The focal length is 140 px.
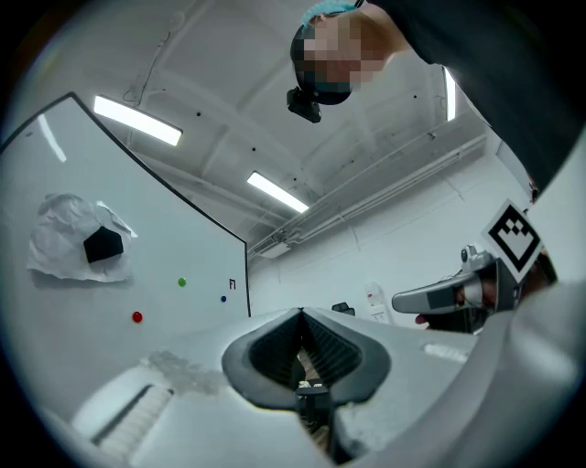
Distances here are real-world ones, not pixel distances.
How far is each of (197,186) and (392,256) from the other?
4278 millimetres

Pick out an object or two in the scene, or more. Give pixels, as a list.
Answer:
- red magnet (136, 318)

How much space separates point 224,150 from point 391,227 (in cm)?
371.2

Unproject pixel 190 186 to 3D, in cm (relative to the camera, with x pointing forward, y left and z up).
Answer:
(222.6, 207.5, 101.0)

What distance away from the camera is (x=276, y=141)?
211.8cm

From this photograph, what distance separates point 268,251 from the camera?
13.648 ft

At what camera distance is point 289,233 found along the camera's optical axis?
12.103ft

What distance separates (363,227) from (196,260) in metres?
3.369

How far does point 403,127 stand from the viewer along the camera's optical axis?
204.1 cm

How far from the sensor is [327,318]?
0.287 feet

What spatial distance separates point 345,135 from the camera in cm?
224.4

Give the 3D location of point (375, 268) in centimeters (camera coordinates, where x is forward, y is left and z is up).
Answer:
(272.5, -171.6, -67.5)

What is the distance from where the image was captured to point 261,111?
1.675 meters

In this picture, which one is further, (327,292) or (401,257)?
(327,292)

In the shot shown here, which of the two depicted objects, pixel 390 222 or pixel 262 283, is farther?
pixel 262 283

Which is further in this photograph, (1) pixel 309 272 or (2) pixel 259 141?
(1) pixel 309 272

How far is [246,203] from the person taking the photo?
9.849 ft

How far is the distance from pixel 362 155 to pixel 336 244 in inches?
87.97
